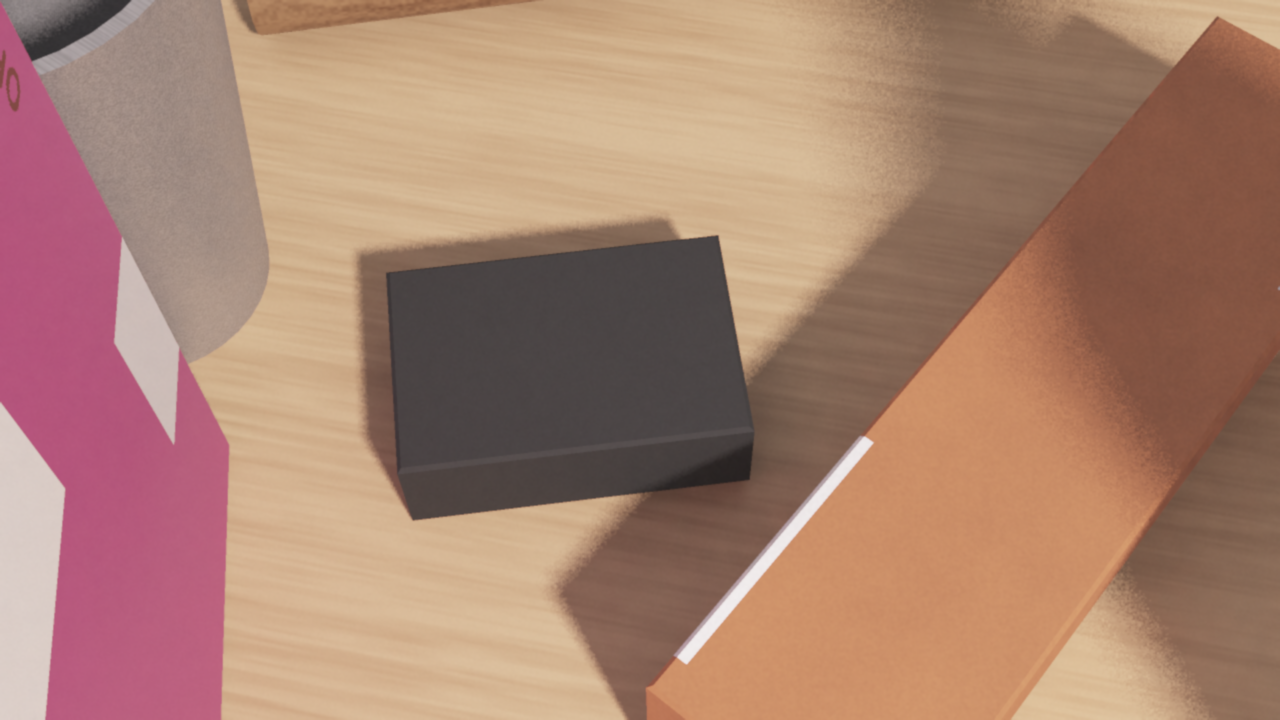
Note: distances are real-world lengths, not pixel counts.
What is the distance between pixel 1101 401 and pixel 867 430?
4.0 cm

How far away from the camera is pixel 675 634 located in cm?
28.9

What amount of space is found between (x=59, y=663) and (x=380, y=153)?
166mm

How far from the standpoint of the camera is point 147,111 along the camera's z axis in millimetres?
252

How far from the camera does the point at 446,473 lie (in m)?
0.285

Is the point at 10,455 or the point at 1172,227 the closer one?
the point at 10,455

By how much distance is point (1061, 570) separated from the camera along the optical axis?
25.4cm

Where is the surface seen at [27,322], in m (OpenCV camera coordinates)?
(-0.077, -0.005, 0.202)

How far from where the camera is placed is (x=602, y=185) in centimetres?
34.0

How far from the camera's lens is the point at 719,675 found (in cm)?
24.6

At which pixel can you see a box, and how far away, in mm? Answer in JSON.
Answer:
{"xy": [566, 378], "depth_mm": 292}

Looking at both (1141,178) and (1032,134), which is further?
(1032,134)

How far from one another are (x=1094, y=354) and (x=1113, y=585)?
0.154ft

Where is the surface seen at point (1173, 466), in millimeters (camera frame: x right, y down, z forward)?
(87, 17, 263)

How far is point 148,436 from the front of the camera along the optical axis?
0.252 meters

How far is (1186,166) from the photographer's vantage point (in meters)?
0.293

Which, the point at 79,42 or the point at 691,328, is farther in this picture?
the point at 691,328
